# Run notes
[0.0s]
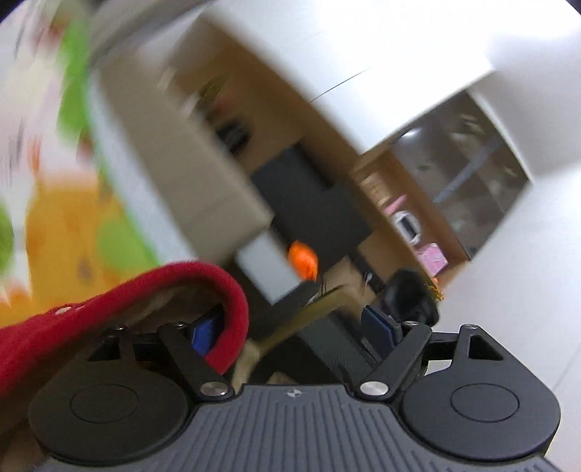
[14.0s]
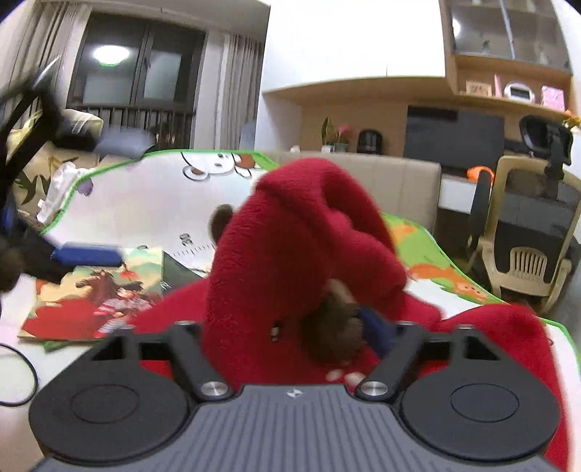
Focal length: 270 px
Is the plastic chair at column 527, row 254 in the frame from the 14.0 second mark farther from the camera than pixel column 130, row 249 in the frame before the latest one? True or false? True
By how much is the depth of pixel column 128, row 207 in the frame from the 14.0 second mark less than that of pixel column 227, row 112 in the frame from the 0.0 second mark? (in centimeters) 84cm
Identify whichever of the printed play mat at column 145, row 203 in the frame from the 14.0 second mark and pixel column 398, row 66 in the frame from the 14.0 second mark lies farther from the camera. Pixel column 398, row 66 in the frame from the 14.0 second mark
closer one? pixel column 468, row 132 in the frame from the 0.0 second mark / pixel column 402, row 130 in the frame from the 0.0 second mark Pixel column 402, row 130 in the frame from the 0.0 second mark
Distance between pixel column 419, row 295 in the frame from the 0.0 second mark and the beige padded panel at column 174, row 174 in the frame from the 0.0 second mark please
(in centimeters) 102cm
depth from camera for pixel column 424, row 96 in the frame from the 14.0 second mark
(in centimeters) 149cm
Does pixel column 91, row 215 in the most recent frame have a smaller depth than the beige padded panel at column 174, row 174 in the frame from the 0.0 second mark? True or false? True
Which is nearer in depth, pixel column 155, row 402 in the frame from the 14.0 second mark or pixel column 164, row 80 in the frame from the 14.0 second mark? Pixel column 155, row 402 in the frame from the 14.0 second mark
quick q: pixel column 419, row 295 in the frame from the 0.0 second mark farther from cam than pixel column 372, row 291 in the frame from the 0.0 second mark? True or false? False
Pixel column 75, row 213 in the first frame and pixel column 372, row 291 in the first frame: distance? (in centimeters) 154cm
